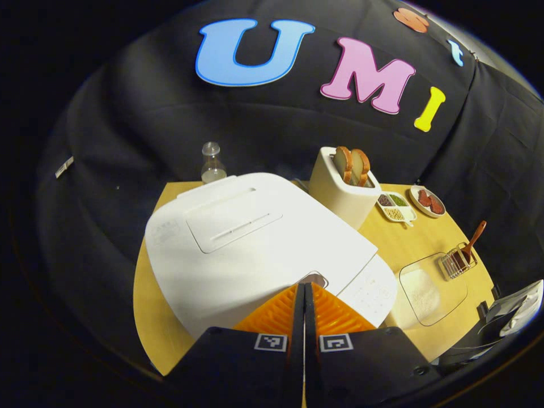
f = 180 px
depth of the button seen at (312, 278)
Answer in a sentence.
It's 15.5 cm away.
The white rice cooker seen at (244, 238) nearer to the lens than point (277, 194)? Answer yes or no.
Yes
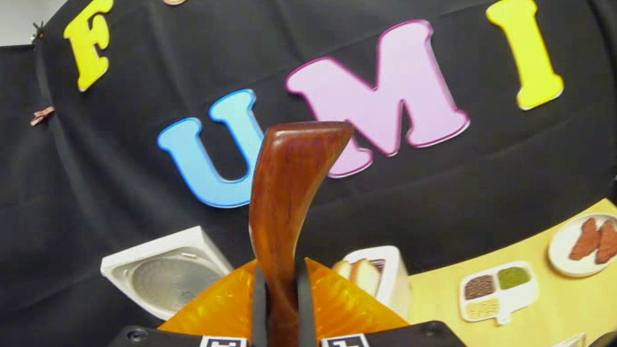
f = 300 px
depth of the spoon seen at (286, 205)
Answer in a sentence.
It's 10.2 cm away.
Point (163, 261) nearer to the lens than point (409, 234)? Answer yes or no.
Yes
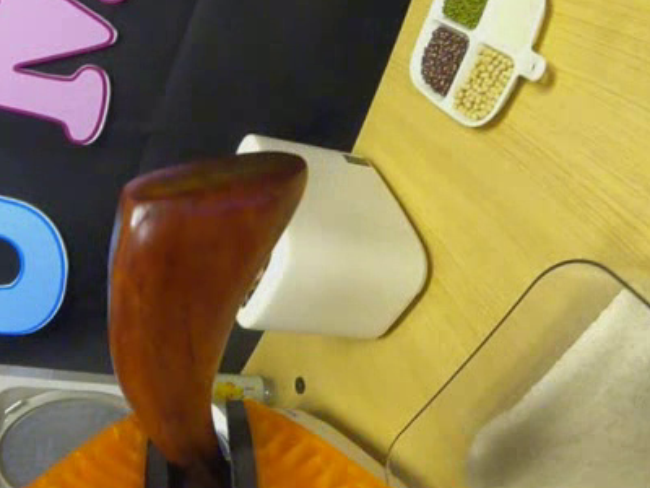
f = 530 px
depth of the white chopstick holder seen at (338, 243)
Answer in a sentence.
It's 44.7 cm away.
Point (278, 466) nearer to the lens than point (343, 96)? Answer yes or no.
Yes
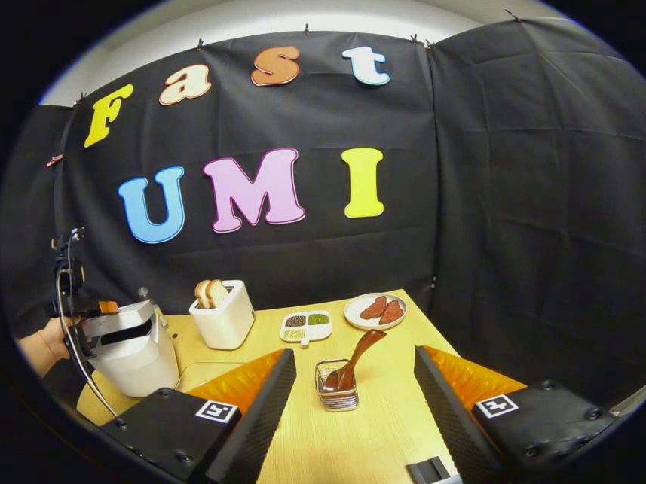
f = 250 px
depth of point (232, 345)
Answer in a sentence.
It's 62.0 cm away.
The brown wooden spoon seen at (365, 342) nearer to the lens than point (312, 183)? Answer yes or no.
Yes
